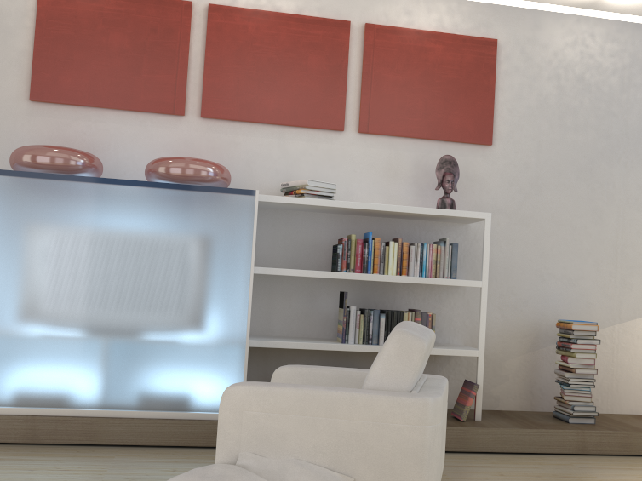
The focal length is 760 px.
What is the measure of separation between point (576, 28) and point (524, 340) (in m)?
2.42

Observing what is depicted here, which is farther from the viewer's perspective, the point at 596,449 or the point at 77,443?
the point at 596,449

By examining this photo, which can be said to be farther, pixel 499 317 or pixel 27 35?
pixel 499 317

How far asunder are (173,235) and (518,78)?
286 cm

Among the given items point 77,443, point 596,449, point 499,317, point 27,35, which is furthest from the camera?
point 499,317

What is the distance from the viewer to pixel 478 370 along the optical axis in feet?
16.4

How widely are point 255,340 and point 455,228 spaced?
1.72 metres

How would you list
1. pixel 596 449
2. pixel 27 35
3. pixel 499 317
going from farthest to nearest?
pixel 499 317
pixel 27 35
pixel 596 449

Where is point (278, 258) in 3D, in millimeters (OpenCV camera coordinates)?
(-300, 125, 5302)

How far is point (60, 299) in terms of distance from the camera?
4435 mm

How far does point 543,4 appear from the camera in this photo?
224 inches

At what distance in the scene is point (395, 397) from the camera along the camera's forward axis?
3.03m

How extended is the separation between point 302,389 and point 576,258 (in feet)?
10.7

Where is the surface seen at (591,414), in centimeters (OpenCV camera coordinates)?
(184, 118, 505)

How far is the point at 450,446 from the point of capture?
185 inches

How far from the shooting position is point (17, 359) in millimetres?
4383

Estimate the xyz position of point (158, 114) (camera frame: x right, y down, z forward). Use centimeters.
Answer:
(-111, -86, 524)

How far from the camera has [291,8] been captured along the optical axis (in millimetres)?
5407

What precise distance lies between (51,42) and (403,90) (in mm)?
2421

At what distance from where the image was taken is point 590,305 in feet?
18.4

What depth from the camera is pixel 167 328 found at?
4509 millimetres

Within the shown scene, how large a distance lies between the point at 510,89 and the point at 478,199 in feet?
2.86

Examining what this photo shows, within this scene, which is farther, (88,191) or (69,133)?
(69,133)
